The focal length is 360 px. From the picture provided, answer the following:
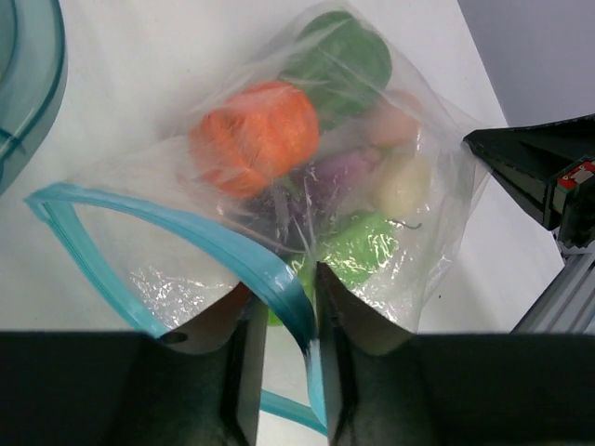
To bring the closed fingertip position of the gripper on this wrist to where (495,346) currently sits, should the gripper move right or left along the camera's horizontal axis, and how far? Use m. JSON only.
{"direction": "right", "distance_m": 0.020}

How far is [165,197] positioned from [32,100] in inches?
3.93

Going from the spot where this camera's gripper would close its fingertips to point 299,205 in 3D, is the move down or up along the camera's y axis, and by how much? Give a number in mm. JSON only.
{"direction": "up", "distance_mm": 33}

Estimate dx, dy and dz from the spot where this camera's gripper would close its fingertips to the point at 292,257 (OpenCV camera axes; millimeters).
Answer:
(-2, 0, 77)

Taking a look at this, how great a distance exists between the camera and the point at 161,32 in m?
0.256

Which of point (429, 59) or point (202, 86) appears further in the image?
point (429, 59)

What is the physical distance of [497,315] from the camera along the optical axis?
398 millimetres

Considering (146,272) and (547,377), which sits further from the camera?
(146,272)

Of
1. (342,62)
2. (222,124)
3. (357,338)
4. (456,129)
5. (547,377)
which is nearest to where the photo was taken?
(547,377)

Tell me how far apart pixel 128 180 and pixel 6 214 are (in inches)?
2.53

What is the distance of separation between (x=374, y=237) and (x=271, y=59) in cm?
16.5

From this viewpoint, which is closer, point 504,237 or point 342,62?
point 342,62

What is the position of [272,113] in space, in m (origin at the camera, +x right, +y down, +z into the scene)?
(-0.015, -0.064, 0.205)

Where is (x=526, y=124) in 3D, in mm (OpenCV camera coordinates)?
(336, -150, 529)

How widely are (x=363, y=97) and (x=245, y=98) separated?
11.9cm

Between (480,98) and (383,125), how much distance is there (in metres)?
0.230

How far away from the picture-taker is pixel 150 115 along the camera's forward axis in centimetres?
24.2

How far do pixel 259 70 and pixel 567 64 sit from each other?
435 mm

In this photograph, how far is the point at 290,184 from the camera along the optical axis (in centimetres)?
23.3

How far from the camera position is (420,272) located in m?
0.336

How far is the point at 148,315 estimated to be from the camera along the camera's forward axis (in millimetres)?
217

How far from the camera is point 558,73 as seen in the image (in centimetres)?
47.9

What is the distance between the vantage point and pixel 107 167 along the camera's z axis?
22.3cm

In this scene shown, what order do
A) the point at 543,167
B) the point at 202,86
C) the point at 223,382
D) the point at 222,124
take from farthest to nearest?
the point at 202,86 → the point at 543,167 → the point at 222,124 → the point at 223,382

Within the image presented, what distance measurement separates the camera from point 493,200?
1.405 ft

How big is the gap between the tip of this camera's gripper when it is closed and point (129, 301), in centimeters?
12.1

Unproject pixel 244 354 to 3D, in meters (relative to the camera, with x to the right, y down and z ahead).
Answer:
(-0.010, 0.024, 0.068)
